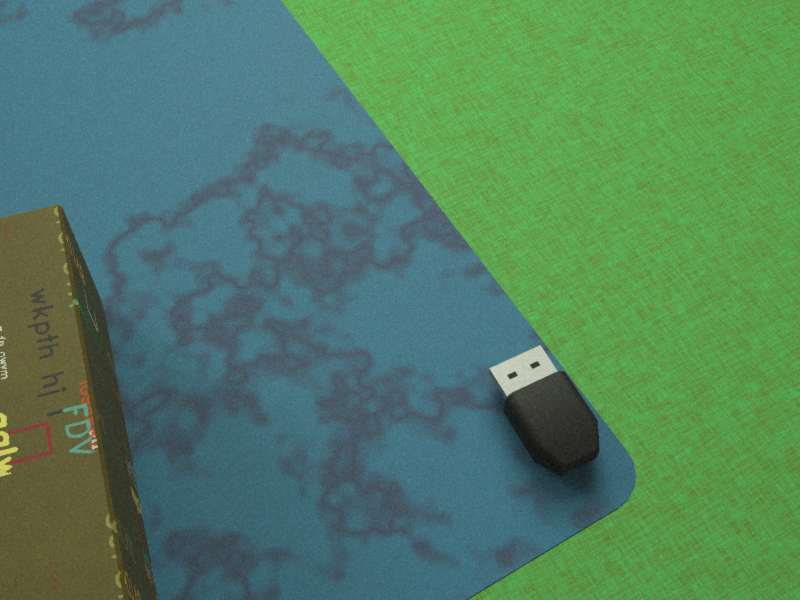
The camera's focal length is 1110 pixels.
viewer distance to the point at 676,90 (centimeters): 132
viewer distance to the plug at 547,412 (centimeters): 25
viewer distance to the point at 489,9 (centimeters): 140
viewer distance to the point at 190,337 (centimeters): 28
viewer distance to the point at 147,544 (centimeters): 25
